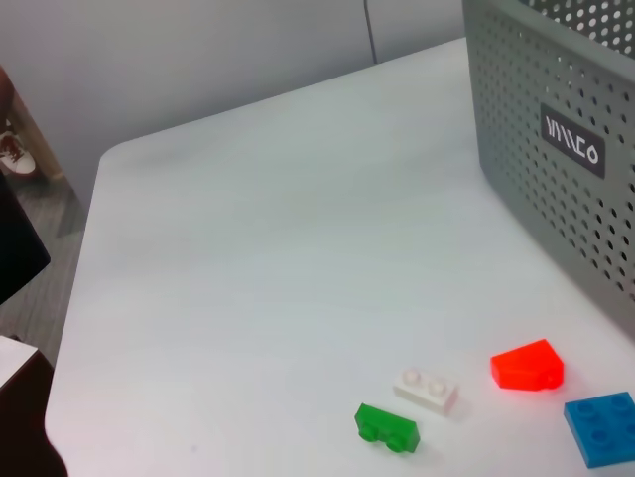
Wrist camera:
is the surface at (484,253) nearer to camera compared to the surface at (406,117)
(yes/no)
yes

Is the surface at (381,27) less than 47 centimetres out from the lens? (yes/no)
no

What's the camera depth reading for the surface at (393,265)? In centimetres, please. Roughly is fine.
41

